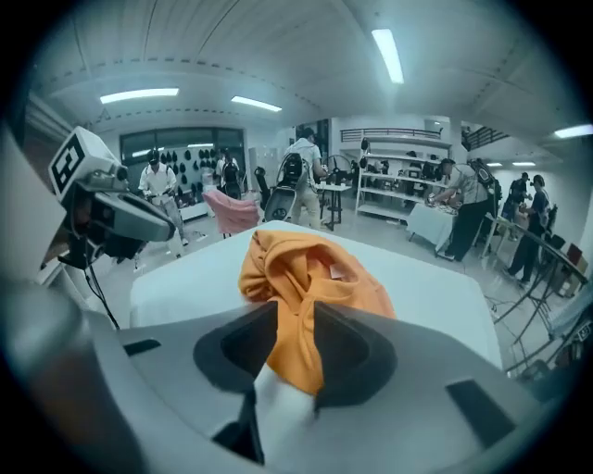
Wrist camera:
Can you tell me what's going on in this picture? A gripper holds a crumpled orange garment over a white table, while several people stand working around a large room with shelves and other tables behind it.
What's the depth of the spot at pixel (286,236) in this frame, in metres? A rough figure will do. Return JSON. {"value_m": 0.2}
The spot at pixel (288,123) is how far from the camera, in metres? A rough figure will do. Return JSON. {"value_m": 3.9}
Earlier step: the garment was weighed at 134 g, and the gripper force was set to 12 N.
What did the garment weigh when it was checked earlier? 134 g
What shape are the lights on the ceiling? They are long, narrow strips.
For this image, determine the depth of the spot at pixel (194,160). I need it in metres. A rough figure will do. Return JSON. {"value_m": 3.2}
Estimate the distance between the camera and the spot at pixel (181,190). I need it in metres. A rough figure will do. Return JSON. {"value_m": 3.1}
